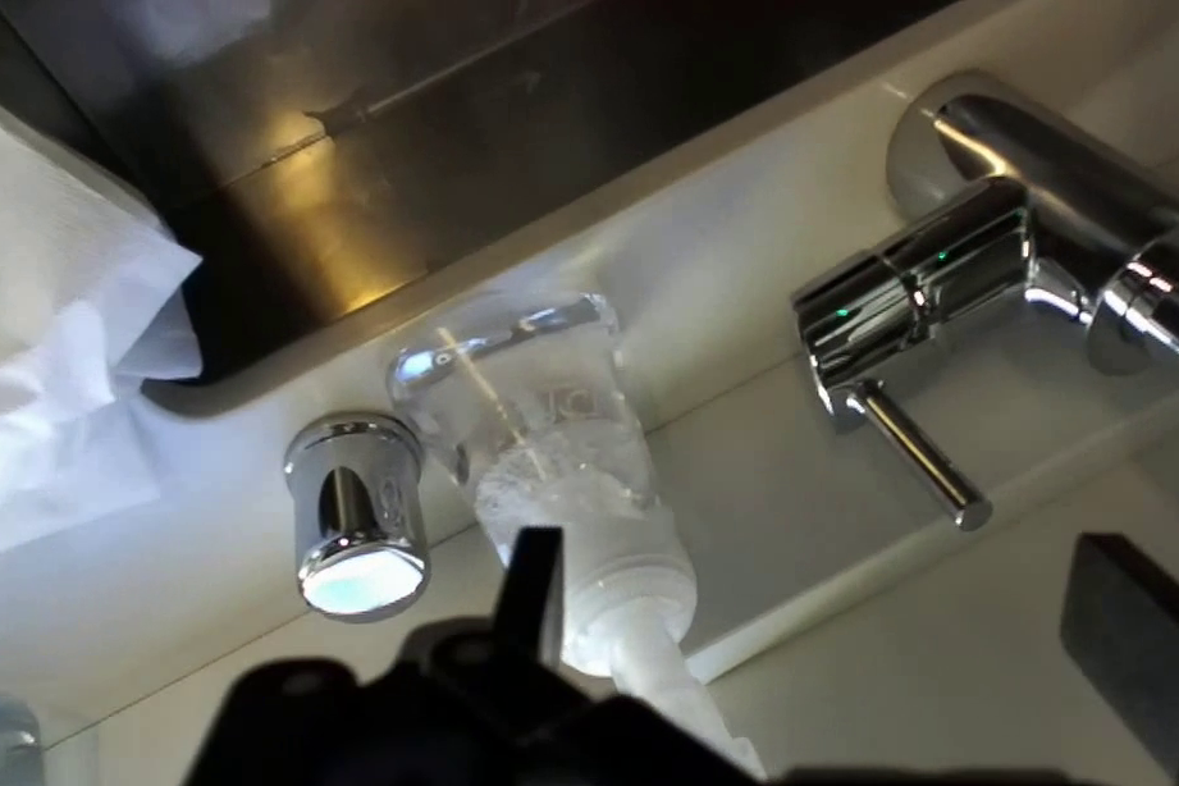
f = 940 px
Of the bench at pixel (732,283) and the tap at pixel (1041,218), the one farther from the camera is the bench.
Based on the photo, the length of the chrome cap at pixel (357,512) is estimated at 0.073 meters.
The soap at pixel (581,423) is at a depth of 0.277 meters.
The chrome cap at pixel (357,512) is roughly 0.040 meters across.
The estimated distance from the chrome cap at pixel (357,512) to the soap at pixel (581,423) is 0.081 meters.
